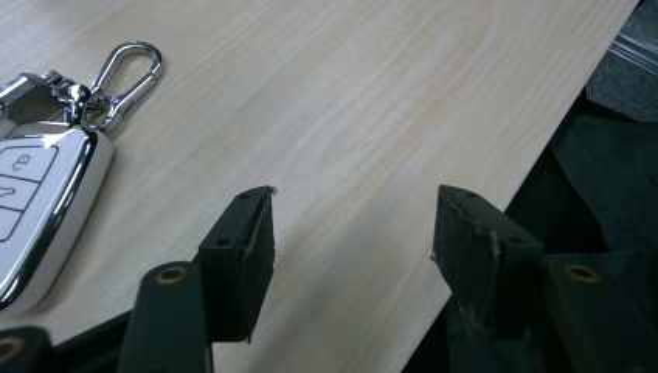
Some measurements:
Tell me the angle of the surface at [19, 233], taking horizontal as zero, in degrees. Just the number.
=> 2
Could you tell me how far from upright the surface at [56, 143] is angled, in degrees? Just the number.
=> 86
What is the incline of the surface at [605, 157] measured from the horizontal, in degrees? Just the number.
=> 10
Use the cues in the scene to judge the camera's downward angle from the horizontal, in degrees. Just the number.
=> 69
